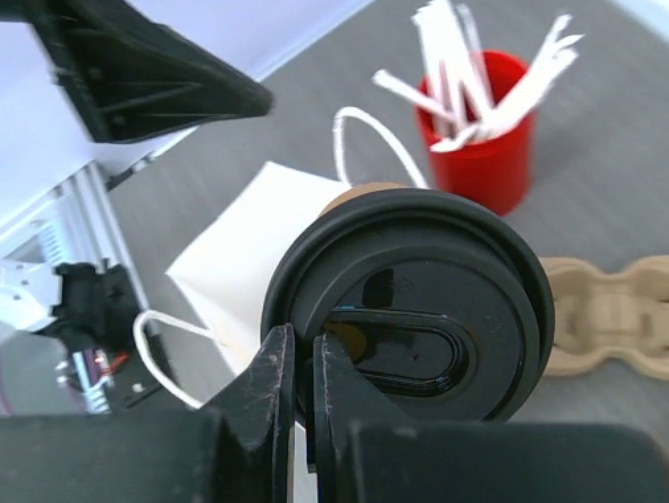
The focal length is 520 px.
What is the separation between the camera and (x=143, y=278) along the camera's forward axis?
70.9 cm

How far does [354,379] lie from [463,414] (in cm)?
6.7

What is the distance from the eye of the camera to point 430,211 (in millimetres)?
145

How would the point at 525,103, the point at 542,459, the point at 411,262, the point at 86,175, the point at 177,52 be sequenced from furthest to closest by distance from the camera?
the point at 86,175
the point at 525,103
the point at 177,52
the point at 411,262
the point at 542,459

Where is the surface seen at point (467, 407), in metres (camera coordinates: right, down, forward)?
(0.039, 0.046, 0.152)

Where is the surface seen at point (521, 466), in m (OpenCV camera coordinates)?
(0.012, 0.013, 0.032)

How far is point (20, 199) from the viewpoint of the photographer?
0.81 m

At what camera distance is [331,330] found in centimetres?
14.4

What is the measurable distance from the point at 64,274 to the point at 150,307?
0.14 m

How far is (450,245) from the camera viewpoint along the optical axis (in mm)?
138

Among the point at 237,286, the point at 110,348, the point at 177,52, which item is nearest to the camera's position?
the point at 177,52

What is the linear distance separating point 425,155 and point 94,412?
20.87 inches

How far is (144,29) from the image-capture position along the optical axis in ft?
0.69

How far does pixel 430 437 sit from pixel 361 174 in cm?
64.0

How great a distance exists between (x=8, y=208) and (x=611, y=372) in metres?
0.87

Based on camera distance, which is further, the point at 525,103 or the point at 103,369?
the point at 103,369

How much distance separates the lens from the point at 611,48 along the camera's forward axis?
62.8 cm

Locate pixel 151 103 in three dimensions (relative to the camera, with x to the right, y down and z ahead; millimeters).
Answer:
(-86, -69, 243)

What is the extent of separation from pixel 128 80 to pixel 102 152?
2.191 ft

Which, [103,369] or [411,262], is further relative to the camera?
[103,369]

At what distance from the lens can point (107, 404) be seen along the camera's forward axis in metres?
0.64

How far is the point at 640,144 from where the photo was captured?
572 millimetres

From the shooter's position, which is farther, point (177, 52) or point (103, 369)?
point (103, 369)
